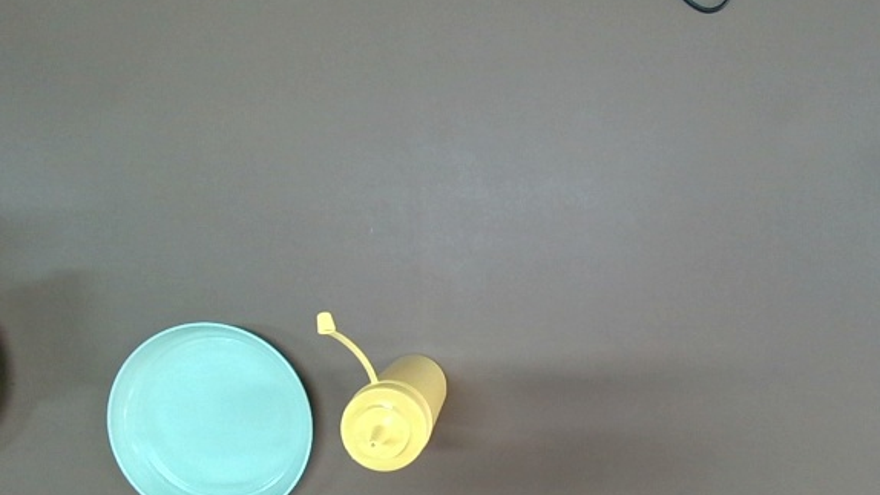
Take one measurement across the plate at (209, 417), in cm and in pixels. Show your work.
Real size ≈ 19.7 cm
Opposite edges: (108, 423), (311, 423)
Size in the image = 311 - 108 = 203 px
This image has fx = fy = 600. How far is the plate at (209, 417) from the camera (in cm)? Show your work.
Distance from the camera = focal length * real size / size in the image = 600 * 19.7 / 203 = 58.2 cm
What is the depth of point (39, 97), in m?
0.561
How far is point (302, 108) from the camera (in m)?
0.556
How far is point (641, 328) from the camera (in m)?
0.570
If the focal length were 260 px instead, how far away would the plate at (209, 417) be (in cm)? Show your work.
Distance from the camera = focal length * real size / size in the image = 260 * 19.7 / 203 = 25.2 cm
